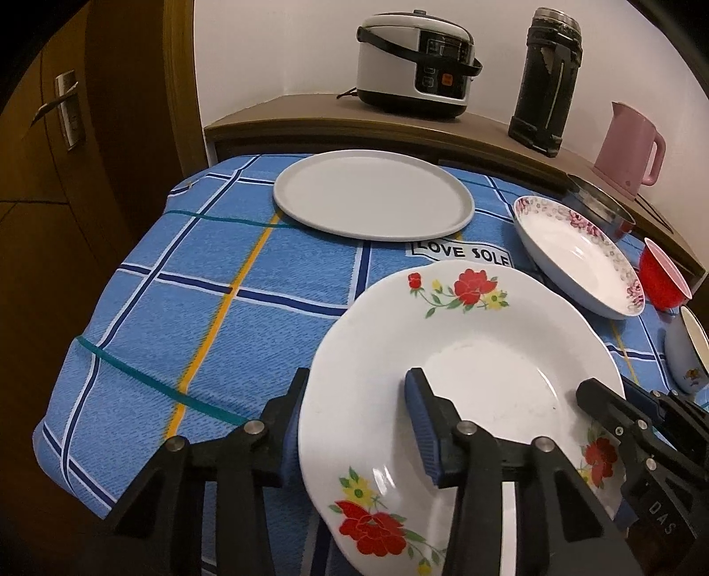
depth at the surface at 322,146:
35.9cm
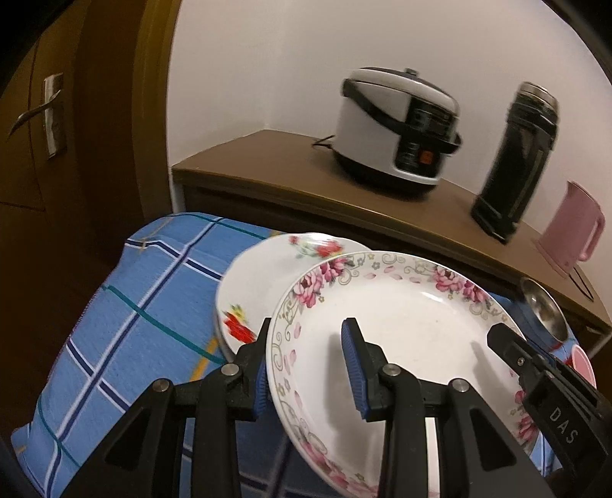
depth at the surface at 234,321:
16.0cm
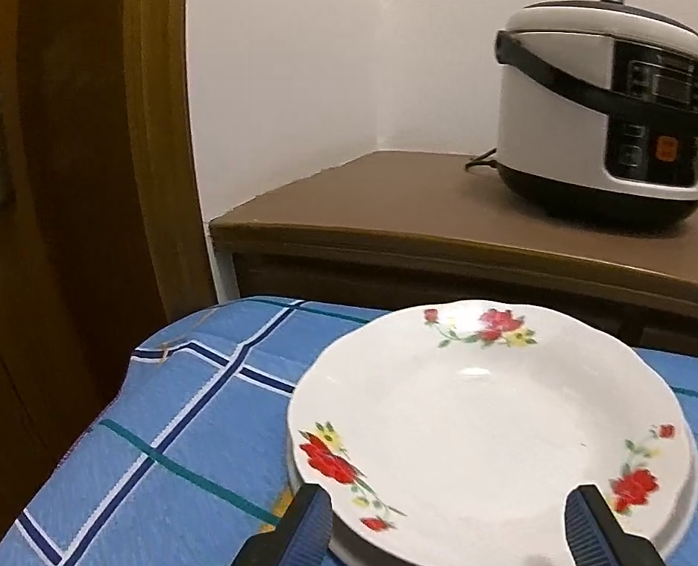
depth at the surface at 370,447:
19.3cm
